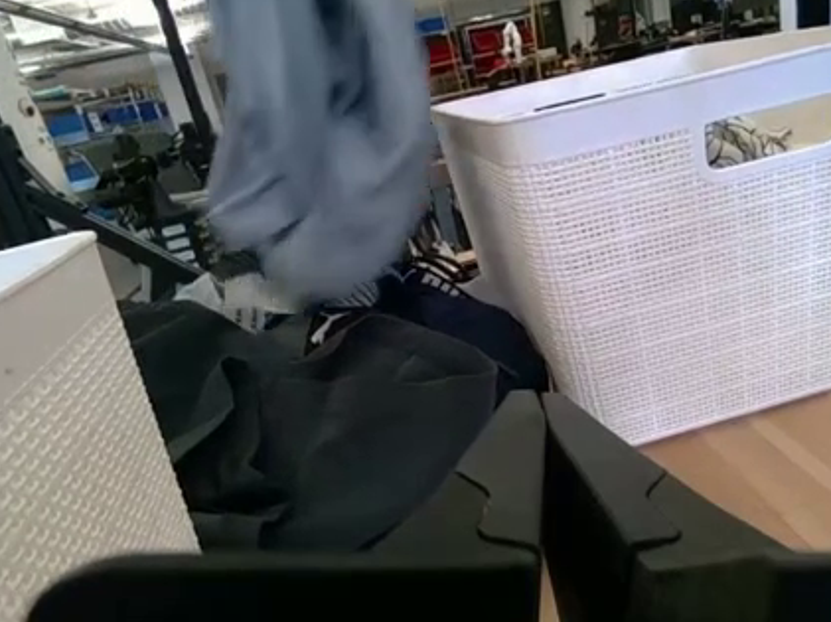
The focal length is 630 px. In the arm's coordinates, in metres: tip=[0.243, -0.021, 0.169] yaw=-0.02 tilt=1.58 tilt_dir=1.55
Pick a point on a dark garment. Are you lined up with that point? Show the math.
Dark garment: pixel (316, 441)
Where the gripper would land if it went straight down: below the picture
Error right in the picture: about -0.132 m
Error up in the picture: about 0.228 m
Picture right, in the arm's axes = (cos(yaw), sin(yaw)) = (cos(-0.02), sin(-0.02)) = (1.000, -0.020)
Picture up, in the arm's axes = (-sin(yaw), cos(yaw)) = (0.020, 1.000)
Move = error right * picture right + error up * picture up = -0.132 * (1.000, -0.020) + 0.228 * (0.020, 1.000) = (-0.127, 0.231) m
Goal = tip + move = (0.243, -0.021) + (-0.127, 0.231) = (0.116, 0.210) m
Distance to move = sqrt((-0.127)^2 + 0.231^2) = 0.264 m
Lined up (within 0.02 m)? 0.264 >= 0.02, so no
